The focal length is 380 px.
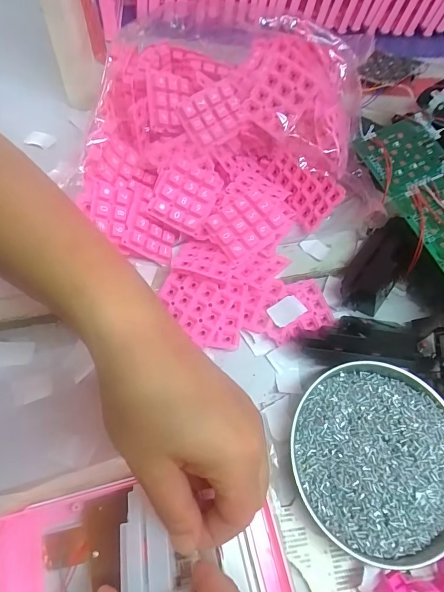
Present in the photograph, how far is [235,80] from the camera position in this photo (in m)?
0.382

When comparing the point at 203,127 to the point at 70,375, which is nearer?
the point at 70,375

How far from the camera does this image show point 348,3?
0.493 m

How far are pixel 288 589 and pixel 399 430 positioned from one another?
0.439 feet

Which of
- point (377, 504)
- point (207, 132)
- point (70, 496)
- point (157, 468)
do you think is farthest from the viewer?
point (207, 132)

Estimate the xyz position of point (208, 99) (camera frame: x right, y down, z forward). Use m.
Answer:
(-0.012, -0.180, 0.351)

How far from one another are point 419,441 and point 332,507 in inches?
3.16

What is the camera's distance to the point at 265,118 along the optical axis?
34.8 cm

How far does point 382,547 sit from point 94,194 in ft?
1.123

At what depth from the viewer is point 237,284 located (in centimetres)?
32.7

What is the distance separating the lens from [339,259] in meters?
0.371

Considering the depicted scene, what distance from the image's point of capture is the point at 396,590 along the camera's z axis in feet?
0.835

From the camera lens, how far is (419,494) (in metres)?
0.278

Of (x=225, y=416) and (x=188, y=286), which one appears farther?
(x=188, y=286)

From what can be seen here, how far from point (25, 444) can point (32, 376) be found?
0.169 feet

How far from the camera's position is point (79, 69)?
1.377 feet

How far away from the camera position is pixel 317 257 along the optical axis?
0.373 metres

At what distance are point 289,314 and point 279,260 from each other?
5.2cm

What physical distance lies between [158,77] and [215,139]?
7.0 cm

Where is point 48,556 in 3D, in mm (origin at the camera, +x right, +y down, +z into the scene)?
(-105, 157, 231)

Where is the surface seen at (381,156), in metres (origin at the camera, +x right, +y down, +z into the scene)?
(0.151, -0.131, 0.361)

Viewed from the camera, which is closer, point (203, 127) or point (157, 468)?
point (157, 468)

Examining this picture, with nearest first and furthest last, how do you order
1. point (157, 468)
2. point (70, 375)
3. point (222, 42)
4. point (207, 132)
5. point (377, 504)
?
point (157, 468) < point (377, 504) < point (70, 375) < point (207, 132) < point (222, 42)
